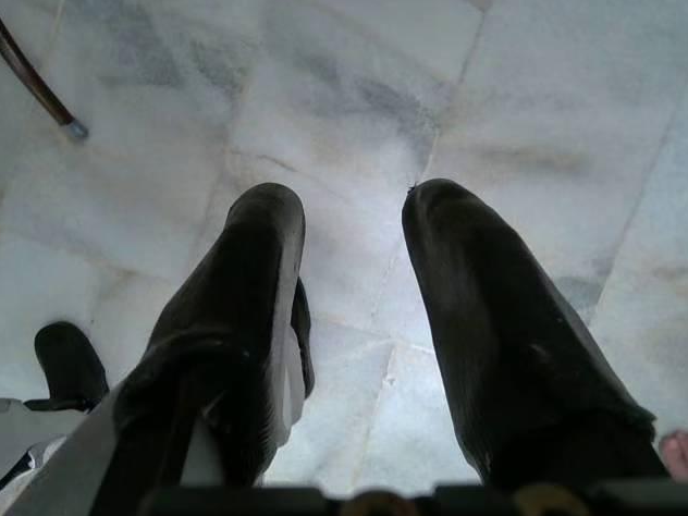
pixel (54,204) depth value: 612 mm
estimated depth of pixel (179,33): 612 mm
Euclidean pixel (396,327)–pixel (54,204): 517 mm
